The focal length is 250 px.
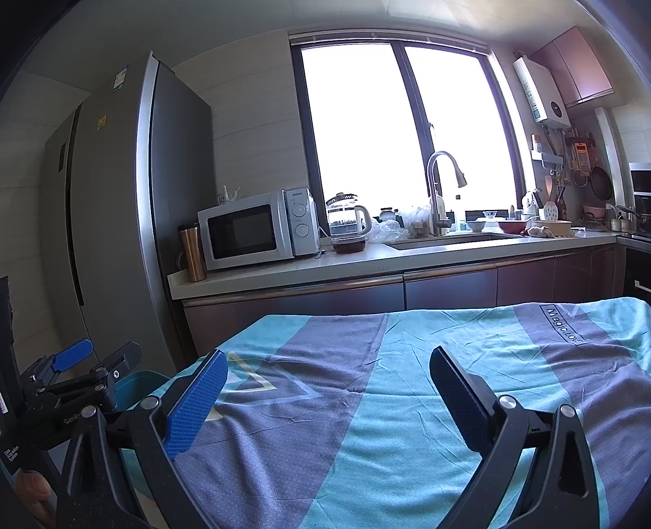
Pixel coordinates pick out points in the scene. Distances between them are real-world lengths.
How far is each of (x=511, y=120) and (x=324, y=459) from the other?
6.682 ft

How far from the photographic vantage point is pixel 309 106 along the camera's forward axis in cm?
117.4

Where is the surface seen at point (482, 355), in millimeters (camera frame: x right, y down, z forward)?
(217, 103, 291)

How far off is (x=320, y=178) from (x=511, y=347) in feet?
4.00

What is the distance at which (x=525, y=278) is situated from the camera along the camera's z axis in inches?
26.63

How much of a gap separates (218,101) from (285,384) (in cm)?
149.0

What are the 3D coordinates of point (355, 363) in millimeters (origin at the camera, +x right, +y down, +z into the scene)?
(40, 116, 342)

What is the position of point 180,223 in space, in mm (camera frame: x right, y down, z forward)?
(-569, -223, 826)

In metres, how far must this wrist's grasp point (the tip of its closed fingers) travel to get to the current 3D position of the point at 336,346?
0.28

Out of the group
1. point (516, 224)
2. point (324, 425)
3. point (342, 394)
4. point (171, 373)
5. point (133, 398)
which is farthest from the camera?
point (516, 224)

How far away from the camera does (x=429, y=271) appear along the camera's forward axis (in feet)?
2.25

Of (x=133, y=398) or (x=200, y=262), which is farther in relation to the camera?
(x=200, y=262)

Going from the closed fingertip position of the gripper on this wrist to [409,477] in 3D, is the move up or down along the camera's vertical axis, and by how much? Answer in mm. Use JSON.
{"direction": "down", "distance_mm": 122}

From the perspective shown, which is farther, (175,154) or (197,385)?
(175,154)

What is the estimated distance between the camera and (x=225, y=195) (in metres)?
1.01

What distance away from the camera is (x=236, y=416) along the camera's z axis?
0.808 feet

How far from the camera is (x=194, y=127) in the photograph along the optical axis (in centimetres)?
90.1

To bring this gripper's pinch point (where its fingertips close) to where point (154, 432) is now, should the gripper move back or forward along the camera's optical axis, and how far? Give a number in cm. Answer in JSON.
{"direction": "back", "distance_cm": 7.9}

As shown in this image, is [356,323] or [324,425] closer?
[324,425]

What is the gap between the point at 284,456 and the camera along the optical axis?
0.19 meters

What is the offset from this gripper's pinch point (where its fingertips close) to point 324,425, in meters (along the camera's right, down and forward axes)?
(-0.005, 0.112, 0.099)

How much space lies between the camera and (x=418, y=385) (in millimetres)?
267

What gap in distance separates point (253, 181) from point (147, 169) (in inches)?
24.48

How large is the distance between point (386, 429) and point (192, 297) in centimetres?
72.3

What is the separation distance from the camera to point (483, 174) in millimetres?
1251

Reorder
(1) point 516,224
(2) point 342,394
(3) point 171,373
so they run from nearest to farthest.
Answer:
(2) point 342,394 < (3) point 171,373 < (1) point 516,224

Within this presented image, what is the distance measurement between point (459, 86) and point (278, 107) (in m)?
1.20
